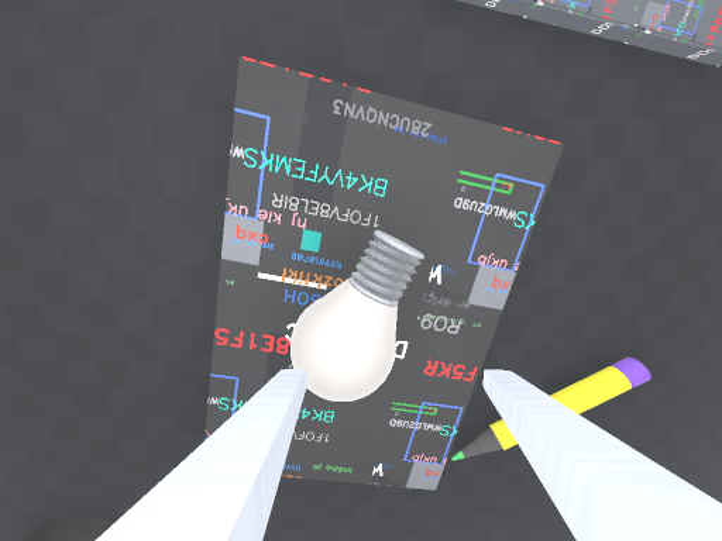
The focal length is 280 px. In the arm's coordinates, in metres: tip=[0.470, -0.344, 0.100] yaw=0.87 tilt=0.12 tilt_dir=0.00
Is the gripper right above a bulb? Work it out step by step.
Bulb: pixel (356, 324)
Where the gripper would land: (379, 326)
Offset right in the picture ≈ -0.010 m
Offset up in the picture ≈ 0.002 m
Picture right, in the arm's axes = (cos(yaw), sin(yaw)) = (cos(0.87), sin(0.87)) = (0.645, 0.764)
Picture up, in the arm's axes = (-sin(yaw), cos(yaw)) = (-0.764, 0.645)
Move = offset right * picture right + offset up * picture up = -0.010 * (0.645, 0.764) + 0.002 * (-0.764, 0.645) = (-0.008, -0.006) m
Goal = tip + move = (0.470, -0.344) + (-0.008, -0.006) = (0.462, -0.350) m
Length of the move = sqrt((-0.008)^2 + (-0.006)^2) = 0.010 m
Lined up (within 0.02 m)? 0.010 < 0.02, so yes
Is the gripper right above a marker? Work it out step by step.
Marker: pixel (571, 398)
Where the gripper would land: (379, 326)
Offset right in the picture ≈ 0.145 m
Offset up in the picture ≈ -0.087 m
Picture right, in the arm's axes = (cos(yaw), sin(yaw)) = (cos(0.87), sin(0.87)) = (0.645, 0.764)
Picture up, in the arm's axes = (-sin(yaw), cos(yaw)) = (-0.764, 0.645)
Move = offset right * picture right + offset up * picture up = 0.145 * (0.645, 0.764) + (-0.087) * (-0.764, 0.645) = (0.160, 0.055) m
Goal = tip + move = (0.470, -0.344) + (0.160, 0.055) = (0.630, -0.289) m
Length of the move = sqrt(0.160^2 + 0.055^2) = 0.169 m
Lined up (within 0.02 m)? 0.169 >= 0.02, so no
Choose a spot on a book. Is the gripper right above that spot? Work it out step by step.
Book: pixel (313, 237)
Where the gripper would land: (379, 326)
Offset right in the picture ≈ -0.030 m
Offset up in the picture ≈ 0.032 m
Picture right, in the arm's axes = (cos(yaw), sin(yaw)) = (cos(0.87), sin(0.87)) = (0.645, 0.764)
Picture up, in the arm's axes = (-sin(yaw), cos(yaw)) = (-0.764, 0.645)
Move = offset right * picture right + offset up * picture up = -0.030 * (0.645, 0.764) + 0.032 * (-0.764, 0.645) = (-0.044, -0.002) m
Goal = tip + move = (0.470, -0.344) + (-0.044, -0.002) = (0.426, -0.346) m
Length of the move = sqrt((-0.044)^2 + (-0.002)^2) = 0.044 m
Lined up (within 0.02 m)? 0.044 >= 0.02, so no
